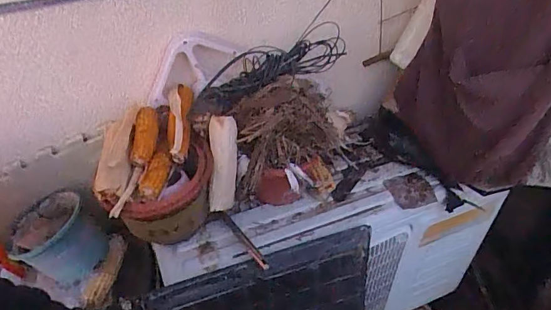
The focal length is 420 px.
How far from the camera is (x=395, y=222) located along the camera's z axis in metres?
0.808

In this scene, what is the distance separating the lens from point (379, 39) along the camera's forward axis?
89.4 cm

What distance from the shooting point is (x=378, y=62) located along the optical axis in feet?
3.007

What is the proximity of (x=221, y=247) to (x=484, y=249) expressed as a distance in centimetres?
76.4

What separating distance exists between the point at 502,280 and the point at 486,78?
0.682m

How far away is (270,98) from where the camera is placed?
26.55 inches

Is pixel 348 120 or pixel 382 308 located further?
pixel 382 308

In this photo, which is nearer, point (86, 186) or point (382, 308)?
point (86, 186)

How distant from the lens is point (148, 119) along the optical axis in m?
0.744

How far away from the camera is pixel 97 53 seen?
29.59 inches

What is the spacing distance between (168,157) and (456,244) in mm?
683

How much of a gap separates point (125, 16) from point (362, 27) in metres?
0.459

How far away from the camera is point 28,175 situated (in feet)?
2.668

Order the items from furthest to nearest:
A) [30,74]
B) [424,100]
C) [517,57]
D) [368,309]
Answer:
1. [368,309]
2. [424,100]
3. [30,74]
4. [517,57]

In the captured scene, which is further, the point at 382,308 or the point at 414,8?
the point at 382,308

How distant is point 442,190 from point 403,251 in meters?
0.163

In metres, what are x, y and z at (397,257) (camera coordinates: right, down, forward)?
(0.260, 0.220, 0.902)

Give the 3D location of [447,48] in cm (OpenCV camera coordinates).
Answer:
(29.8, -18.5, 73.2)

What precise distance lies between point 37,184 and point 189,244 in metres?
0.339

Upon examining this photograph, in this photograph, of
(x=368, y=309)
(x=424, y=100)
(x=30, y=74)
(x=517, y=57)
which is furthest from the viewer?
(x=368, y=309)

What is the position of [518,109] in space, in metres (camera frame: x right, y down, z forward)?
(0.377, -0.072, 0.657)

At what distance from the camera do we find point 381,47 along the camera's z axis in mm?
913

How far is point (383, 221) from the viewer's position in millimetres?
791
